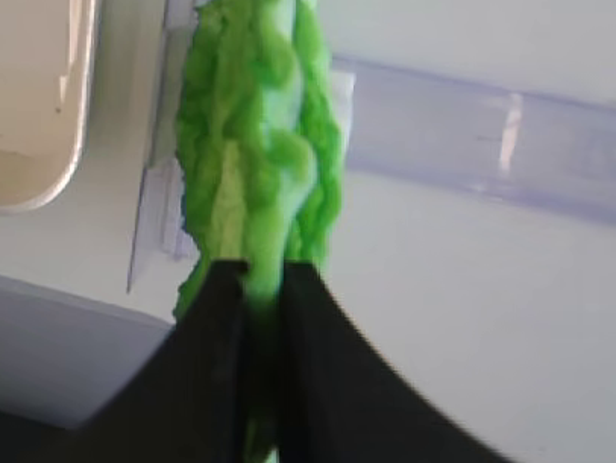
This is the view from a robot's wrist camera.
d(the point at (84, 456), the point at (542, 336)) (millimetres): 200
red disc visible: no
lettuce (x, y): (255, 146)
